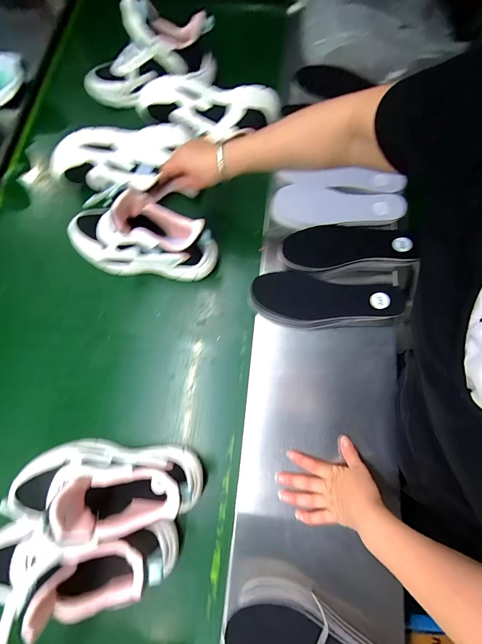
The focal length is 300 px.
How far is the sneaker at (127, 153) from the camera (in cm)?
55.2
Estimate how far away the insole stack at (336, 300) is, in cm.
50.6
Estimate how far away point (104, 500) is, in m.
0.36
